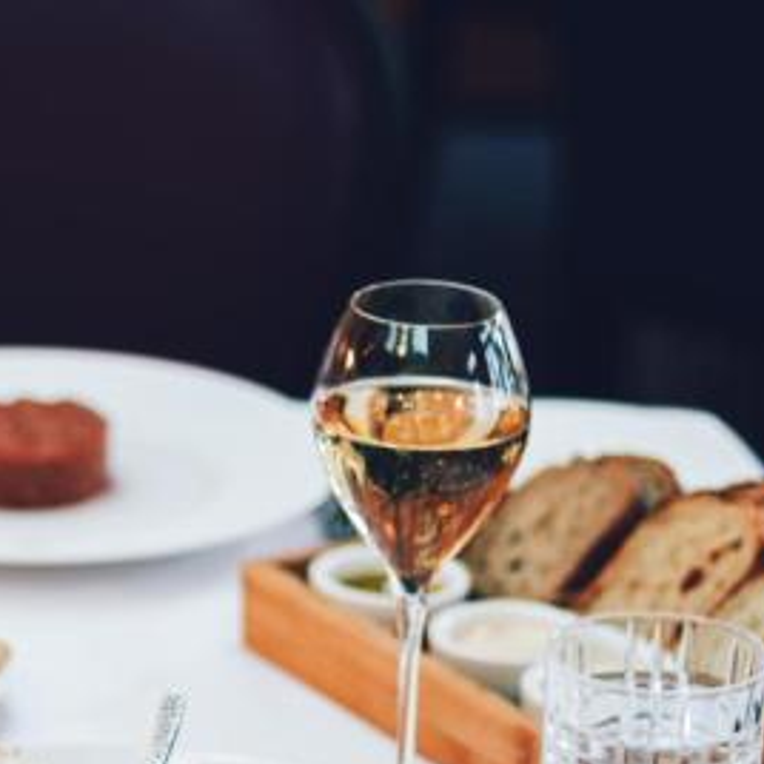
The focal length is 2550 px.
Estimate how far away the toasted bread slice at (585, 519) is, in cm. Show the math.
Opposite edges: (484, 596), (634, 453)
Physical size ≈ 13.4 cm
Size in pixels = √((634 - 484)² + (596 - 453)²) = 207 px
Distance from the camera = focal length × physical size / size in pixels = 2550 × 13.4 / 207 = 165.1 cm
